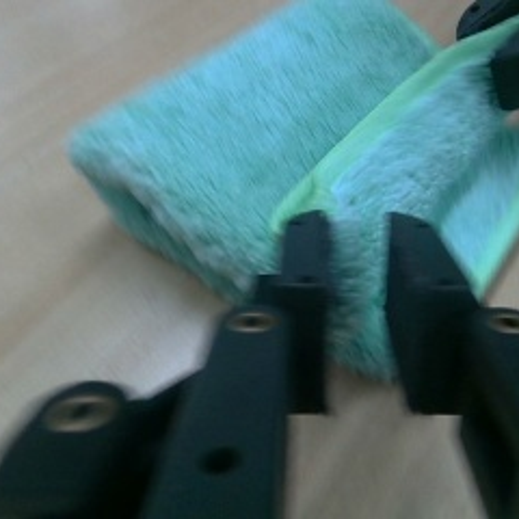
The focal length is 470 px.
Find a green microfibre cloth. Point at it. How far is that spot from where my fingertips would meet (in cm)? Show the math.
Where the fingertips would meet: pixel (345, 239), depth ≈ 10.8 cm
Green microfibre cloth: pixel (379, 152), depth ≈ 11.9 cm
Ahead = object depth − fingertip depth = 11.9 − 10.8 = 1.1 cm
Right of the fingertips ≈ 0.9 cm
Down from the fingertips ≈ -2.2 cm
Straight-line distance = √(ahead² + right² + down²) = √(1.1² + 0.9² + (-2.2)²) = 2.6 cm
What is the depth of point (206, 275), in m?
0.132
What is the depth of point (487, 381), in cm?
6.4
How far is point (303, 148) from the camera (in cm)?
15.4
